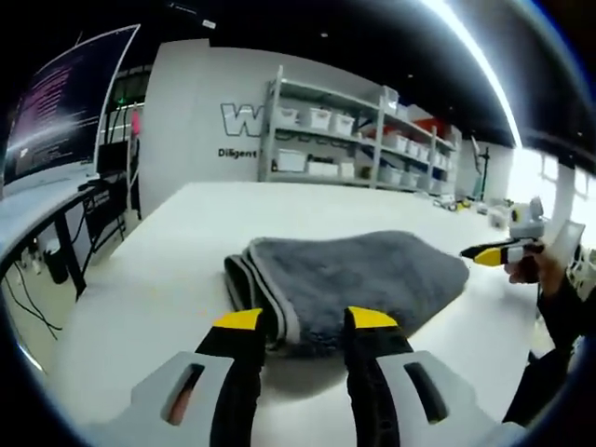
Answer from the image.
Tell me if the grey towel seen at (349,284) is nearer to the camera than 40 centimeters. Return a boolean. true
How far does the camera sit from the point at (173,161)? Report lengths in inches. It's 81.7 inches away.
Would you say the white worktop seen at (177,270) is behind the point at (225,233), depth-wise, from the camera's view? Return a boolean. false
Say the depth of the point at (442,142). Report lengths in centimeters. About 310.2 centimeters.
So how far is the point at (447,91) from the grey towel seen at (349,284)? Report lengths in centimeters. 424.4 centimeters or so.
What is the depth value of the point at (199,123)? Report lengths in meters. I'd say 2.113 meters.
